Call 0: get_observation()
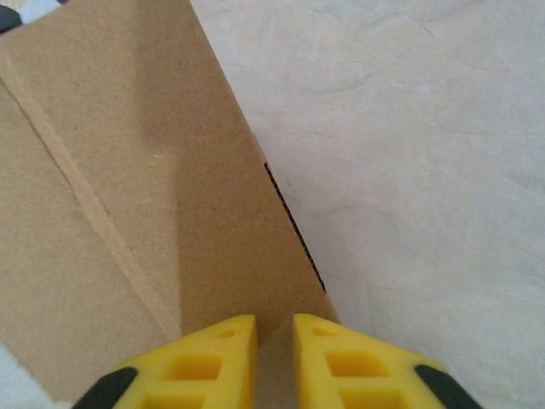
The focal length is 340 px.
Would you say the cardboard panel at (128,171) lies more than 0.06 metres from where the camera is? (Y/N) Y
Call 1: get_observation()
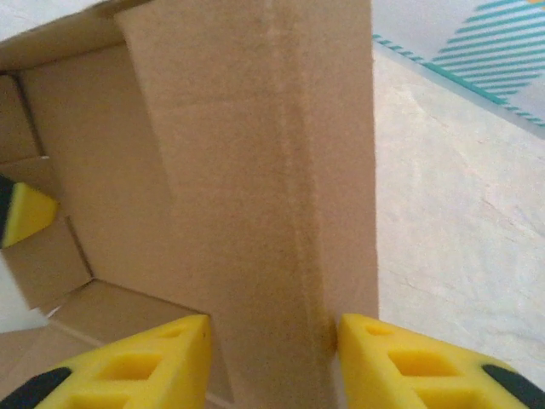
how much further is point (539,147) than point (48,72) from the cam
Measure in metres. 0.161
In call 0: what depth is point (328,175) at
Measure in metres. 0.314
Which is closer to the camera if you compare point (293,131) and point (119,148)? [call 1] point (293,131)
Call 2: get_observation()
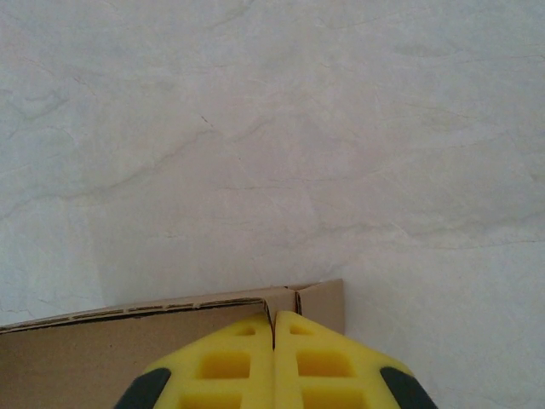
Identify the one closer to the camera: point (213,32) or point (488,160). point (488,160)
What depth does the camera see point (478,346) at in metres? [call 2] 0.215
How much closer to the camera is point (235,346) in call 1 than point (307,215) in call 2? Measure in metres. 0.164
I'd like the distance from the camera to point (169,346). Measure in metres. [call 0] 0.073
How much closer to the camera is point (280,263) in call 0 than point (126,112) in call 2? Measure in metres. 0.261
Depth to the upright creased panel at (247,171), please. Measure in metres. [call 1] 0.075
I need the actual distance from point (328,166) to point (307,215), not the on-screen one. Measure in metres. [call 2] 0.044
